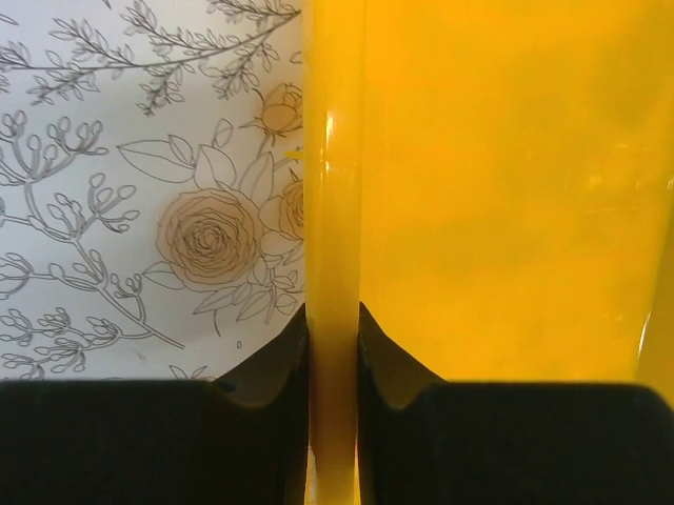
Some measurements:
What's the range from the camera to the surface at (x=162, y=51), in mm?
The surface at (x=162, y=51) sits about 138 millimetres away.
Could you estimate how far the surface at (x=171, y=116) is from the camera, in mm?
It's roughly 144 millimetres from the lens.
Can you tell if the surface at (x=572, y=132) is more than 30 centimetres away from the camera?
No
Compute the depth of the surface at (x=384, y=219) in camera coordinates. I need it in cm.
The surface at (x=384, y=219) sits about 17.8 centimetres away.
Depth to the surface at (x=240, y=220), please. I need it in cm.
Estimated at 16.2 centimetres.
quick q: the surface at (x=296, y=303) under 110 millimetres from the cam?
No
